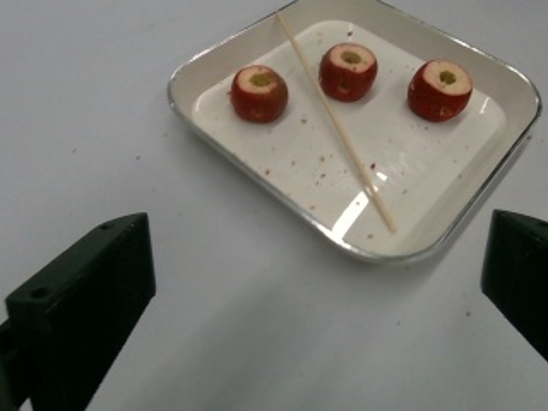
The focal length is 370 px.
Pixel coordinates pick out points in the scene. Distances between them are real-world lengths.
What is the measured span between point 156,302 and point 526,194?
6.92 inches

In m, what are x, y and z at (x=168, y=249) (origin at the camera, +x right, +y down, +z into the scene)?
(-0.044, 0.018, 0.156)

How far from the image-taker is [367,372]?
5.21 inches

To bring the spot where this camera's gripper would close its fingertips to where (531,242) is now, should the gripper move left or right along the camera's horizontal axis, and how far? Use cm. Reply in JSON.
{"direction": "right", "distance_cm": 4.2}

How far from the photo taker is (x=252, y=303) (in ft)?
0.47

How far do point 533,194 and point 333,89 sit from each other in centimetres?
11.1

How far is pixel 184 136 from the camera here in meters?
0.19

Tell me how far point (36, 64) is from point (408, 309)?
23.9 cm

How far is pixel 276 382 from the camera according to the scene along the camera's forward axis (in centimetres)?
13.0

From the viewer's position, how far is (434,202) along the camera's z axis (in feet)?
0.56

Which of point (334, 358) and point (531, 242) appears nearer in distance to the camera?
point (531, 242)

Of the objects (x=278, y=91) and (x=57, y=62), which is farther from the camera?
(x=57, y=62)

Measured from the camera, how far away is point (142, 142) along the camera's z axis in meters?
0.19

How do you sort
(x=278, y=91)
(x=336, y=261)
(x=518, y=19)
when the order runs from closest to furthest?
(x=336, y=261), (x=278, y=91), (x=518, y=19)

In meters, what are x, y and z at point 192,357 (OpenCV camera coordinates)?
(-0.029, 0.055, 0.134)

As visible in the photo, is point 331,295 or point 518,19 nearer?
point 331,295

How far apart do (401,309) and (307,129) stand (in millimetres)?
98

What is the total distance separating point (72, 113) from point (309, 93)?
0.417ft

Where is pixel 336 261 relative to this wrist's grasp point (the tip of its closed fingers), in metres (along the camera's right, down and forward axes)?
(0.015, 0.016, 0.042)

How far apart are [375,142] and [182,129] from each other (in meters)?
0.10

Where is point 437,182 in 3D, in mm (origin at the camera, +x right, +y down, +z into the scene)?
(78, -11, 176)

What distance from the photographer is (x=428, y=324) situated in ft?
0.47

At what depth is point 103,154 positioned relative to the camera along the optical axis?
0.18 m

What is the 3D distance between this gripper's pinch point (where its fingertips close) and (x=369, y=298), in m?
0.05

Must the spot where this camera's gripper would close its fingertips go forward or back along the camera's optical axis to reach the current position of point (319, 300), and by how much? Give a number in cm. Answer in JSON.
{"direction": "forward", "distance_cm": 3.3}

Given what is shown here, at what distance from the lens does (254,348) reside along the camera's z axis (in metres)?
0.14

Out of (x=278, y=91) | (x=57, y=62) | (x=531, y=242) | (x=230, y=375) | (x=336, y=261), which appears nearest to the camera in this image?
(x=531, y=242)
